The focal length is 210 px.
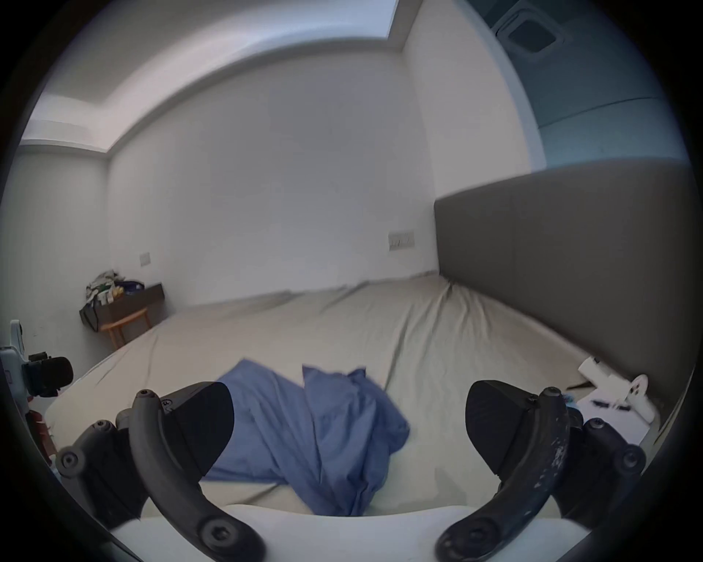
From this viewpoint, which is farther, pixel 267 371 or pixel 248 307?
pixel 248 307

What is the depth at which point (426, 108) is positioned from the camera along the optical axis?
3.399 ft

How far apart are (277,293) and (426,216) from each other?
1.128m

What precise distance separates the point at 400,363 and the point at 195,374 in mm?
656

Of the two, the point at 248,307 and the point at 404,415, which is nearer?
the point at 404,415

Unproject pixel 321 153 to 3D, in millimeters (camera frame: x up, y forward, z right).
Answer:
(837, 1187, -197)

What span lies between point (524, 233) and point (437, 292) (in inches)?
21.08

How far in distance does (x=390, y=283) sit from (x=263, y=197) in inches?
39.85

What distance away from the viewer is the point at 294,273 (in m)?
1.366

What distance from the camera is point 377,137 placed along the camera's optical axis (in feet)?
3.830

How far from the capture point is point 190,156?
1.108 m

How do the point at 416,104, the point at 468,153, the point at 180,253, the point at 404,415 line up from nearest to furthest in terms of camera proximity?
the point at 404,415 < the point at 468,153 < the point at 416,104 < the point at 180,253

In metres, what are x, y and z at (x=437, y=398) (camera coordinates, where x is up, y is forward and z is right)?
(-0.250, 0.373, 0.183)

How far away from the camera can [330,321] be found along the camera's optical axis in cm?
85.7

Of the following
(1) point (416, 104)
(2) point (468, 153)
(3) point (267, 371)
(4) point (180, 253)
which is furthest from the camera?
(4) point (180, 253)

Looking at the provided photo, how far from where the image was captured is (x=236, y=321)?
0.964 meters

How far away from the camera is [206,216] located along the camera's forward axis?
123.8cm

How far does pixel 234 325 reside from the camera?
911 mm

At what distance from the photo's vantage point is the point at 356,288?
1280 millimetres

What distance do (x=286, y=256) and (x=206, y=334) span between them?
71.5 centimetres

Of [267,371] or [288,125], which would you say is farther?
[288,125]

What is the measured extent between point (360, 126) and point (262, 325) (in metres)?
1.353

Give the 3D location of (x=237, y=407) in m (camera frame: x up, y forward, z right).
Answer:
(-0.304, 0.392, -0.274)
